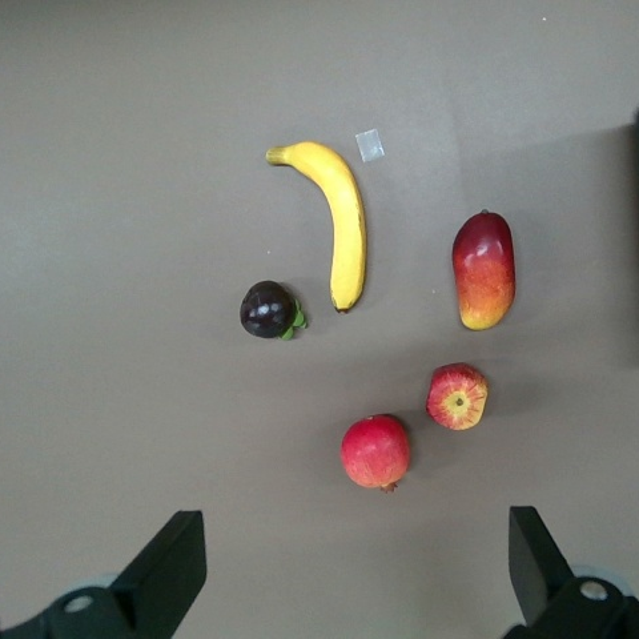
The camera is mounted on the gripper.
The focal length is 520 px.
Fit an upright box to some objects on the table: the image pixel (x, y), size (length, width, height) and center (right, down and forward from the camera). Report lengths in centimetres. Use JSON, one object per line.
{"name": "yellow banana", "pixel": [320, 163], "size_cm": [18.5, 7.6, 3.4], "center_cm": [1.6, -10.6, 55.6]}
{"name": "red pomegranate", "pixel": [376, 450], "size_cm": [7.6, 6.9, 6.3], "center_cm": [6.5, 14.4, 57.7]}

